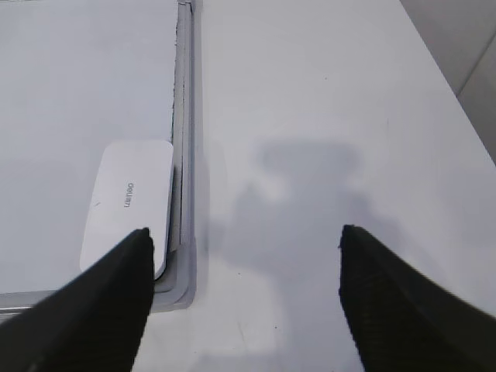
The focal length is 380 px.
The lateral offset of the large white dry-erase blackboard near <77, 94> from the gripper fingertips is 0.179 m left.
With respect to the gripper tips, the lateral displacement of the white rounded-rectangular plastic eraser near <128, 204> is 0.087 m left.
